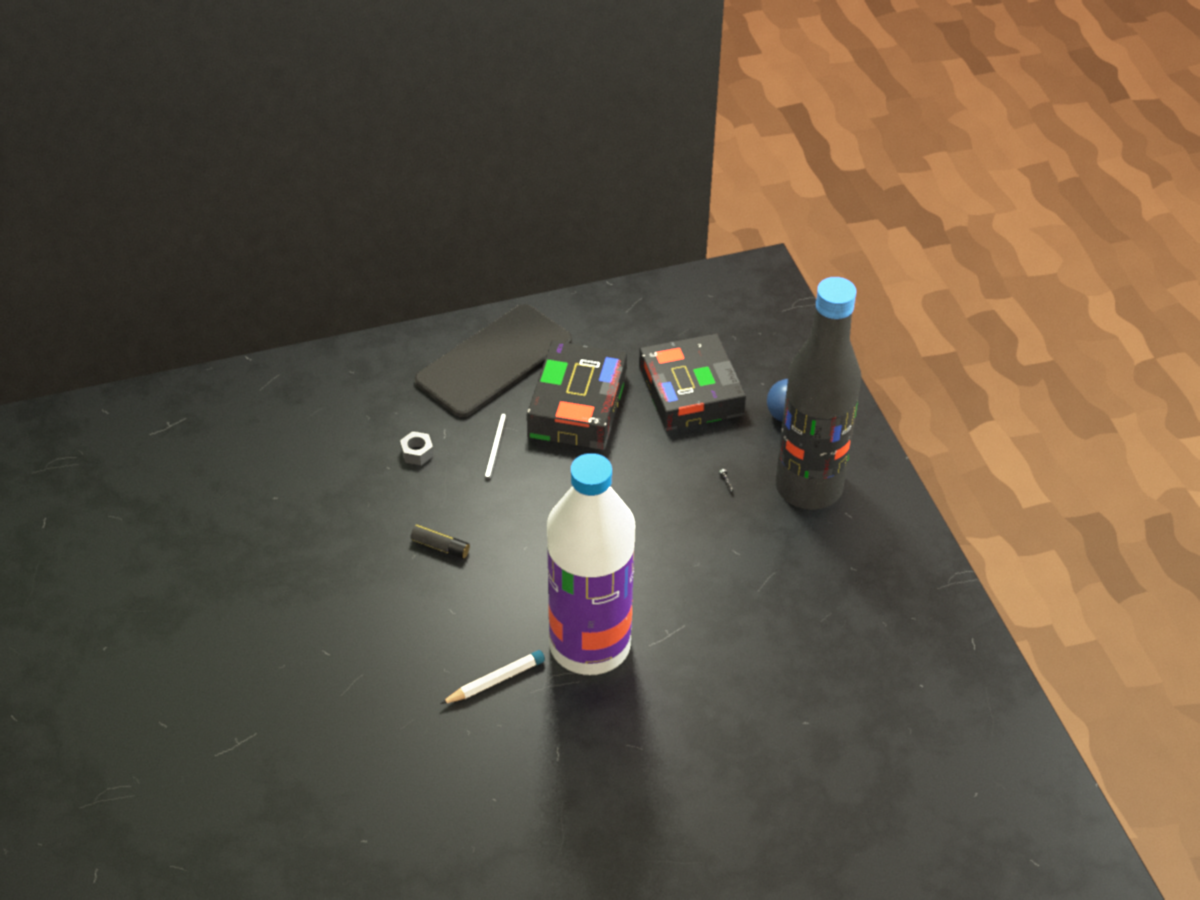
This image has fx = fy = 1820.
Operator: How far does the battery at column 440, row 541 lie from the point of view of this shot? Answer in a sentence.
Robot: It's roughly 1.54 metres from the lens.
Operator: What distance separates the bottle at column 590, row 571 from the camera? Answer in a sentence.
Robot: It's about 1.37 metres away.
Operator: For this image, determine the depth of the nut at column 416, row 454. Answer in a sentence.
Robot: The camera is 1.61 metres from the nut at column 416, row 454.
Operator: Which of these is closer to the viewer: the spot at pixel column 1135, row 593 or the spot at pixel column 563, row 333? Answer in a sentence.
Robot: That would be the spot at pixel column 563, row 333.
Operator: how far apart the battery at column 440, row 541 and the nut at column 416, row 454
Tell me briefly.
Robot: Estimated: 0.10 metres.
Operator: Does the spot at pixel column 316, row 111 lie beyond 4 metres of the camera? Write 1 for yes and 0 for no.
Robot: 0
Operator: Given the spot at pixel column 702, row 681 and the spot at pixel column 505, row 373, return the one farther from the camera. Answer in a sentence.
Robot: The spot at pixel column 505, row 373 is the farther one.
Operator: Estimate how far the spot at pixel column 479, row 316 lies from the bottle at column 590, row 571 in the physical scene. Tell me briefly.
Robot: Just about 0.45 metres.
